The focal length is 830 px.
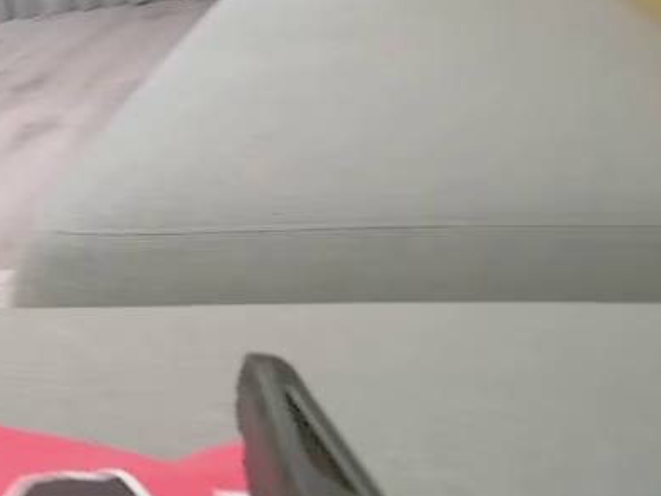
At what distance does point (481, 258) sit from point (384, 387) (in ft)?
0.832

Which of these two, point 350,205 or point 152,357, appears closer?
point 152,357

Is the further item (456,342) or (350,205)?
(350,205)

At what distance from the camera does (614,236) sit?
57.3cm

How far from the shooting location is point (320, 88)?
2.478 feet

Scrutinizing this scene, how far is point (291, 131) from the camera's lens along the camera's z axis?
677mm

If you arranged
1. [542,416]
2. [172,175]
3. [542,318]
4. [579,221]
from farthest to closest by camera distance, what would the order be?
[172,175] → [579,221] → [542,318] → [542,416]

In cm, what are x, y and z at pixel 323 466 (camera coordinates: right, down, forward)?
(-0.1, 2.3, 9.1)

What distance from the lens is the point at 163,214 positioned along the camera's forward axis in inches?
23.64

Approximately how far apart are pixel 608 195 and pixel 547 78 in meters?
0.199

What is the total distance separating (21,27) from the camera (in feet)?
11.156

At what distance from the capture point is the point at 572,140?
64.2cm

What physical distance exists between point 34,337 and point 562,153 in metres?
0.389

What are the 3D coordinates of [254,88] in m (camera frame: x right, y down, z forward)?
(-0.069, -0.145, 0.780)

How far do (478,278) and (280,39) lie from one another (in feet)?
1.535

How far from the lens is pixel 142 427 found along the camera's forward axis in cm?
29.6

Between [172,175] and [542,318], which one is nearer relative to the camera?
[542,318]

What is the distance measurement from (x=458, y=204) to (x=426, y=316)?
199 mm

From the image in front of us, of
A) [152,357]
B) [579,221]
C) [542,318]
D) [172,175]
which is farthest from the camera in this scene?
[172,175]

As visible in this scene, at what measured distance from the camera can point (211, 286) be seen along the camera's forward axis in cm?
57.7

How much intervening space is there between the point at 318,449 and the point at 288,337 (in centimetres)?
28.4

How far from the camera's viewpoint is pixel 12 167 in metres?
1.780

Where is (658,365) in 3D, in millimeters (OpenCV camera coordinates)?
(116, 45, 354)
